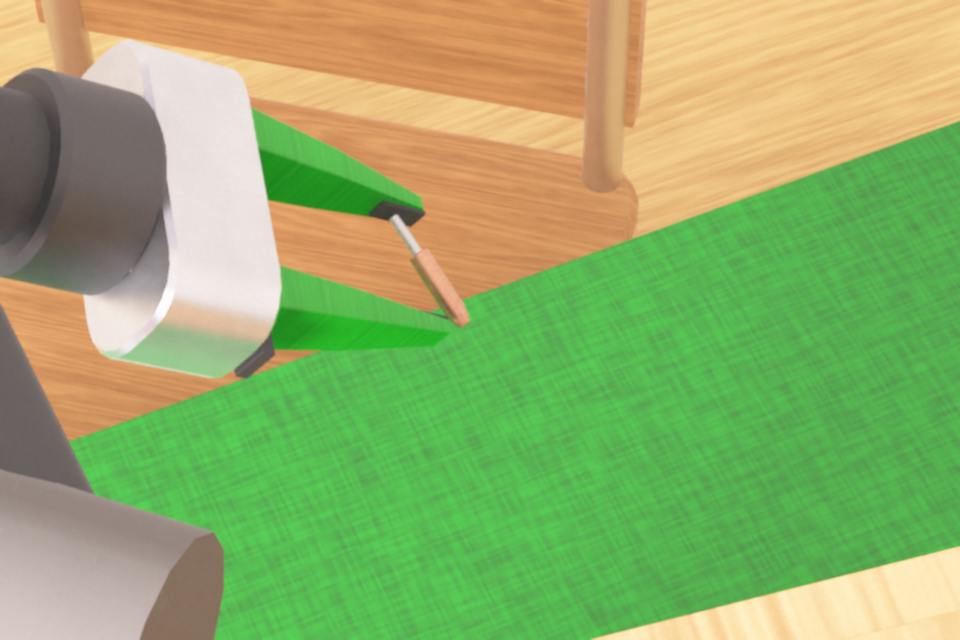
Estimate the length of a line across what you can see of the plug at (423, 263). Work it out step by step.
Real span ~ 5.0 cm
Endpoints: (393, 216), (464, 325)
Span in pixels = sqrt((464 - 393)**2 + (325 - 216)**2) = 130 px
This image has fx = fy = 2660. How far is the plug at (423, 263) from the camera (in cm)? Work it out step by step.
Distance = focal length * real span / span in pixels = 2660 * 5.0 / 130 = 102.3 cm
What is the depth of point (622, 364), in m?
1.247
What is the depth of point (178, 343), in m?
0.905
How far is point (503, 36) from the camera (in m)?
1.739
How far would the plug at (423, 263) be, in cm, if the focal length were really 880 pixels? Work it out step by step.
Distance = focal length * real span / span in pixels = 880 * 5.0 / 130 = 33.8 cm
